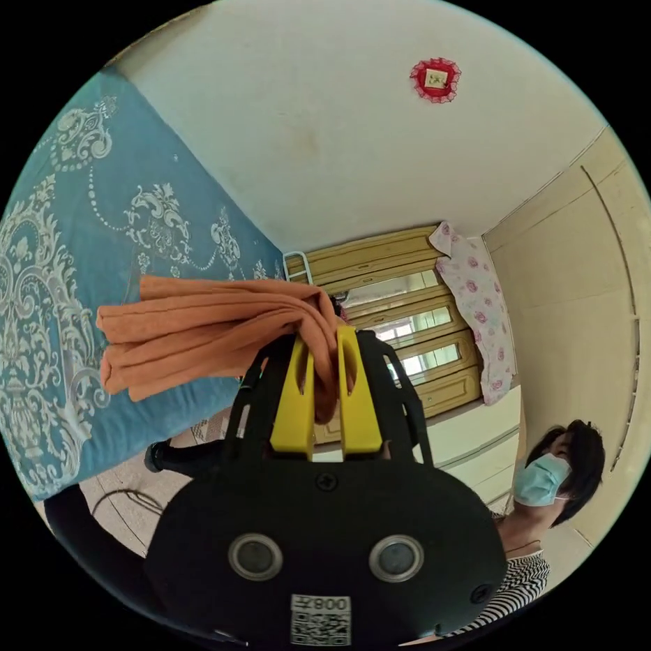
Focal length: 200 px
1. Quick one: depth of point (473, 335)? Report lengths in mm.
1700mm
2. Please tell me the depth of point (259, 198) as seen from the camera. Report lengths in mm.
1063mm
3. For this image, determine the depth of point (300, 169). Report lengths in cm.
92.3cm
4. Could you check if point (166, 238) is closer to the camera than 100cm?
yep
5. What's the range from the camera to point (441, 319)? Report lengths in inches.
70.4in
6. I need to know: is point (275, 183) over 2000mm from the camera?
nope
